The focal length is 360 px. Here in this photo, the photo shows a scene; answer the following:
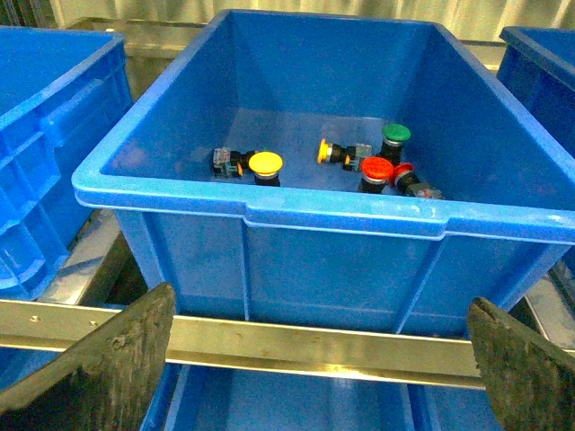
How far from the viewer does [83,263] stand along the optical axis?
0.36 m

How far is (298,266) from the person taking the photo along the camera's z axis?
0.27m

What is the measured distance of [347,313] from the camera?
0.31 metres

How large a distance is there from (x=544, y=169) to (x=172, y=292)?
29.6 centimetres

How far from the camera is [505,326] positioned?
0.278 ft

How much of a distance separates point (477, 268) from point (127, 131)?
278mm

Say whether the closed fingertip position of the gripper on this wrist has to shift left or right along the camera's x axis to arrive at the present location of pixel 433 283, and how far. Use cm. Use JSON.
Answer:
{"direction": "right", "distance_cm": 10.2}

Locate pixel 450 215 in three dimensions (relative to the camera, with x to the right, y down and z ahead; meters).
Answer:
(0.097, -0.003, 0.212)

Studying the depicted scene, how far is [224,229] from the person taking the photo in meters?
0.24

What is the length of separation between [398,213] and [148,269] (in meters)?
0.19

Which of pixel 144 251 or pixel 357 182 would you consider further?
pixel 357 182

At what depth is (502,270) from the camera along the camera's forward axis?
0.26m

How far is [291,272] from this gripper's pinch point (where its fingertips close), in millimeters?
173

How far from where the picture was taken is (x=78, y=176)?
0.23 meters

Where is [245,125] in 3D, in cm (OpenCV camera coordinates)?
(-7.4, -17.0, 63.8)

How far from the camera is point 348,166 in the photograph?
0.53 m

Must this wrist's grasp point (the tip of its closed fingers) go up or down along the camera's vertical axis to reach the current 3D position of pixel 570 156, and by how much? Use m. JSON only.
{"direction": "up", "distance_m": 0.069}

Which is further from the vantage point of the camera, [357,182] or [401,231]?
[357,182]

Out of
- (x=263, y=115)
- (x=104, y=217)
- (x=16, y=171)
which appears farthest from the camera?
(x=263, y=115)

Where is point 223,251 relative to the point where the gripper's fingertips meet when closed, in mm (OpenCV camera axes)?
(-56, 2, 162)

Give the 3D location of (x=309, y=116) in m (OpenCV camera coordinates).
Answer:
(0.042, -0.196, 0.673)

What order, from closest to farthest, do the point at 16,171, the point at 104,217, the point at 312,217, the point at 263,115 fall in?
the point at 312,217
the point at 16,171
the point at 104,217
the point at 263,115

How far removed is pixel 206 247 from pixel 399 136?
1.191 feet

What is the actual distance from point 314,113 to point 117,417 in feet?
2.16

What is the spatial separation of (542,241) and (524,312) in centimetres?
16.4

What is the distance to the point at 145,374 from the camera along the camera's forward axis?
0.245ft
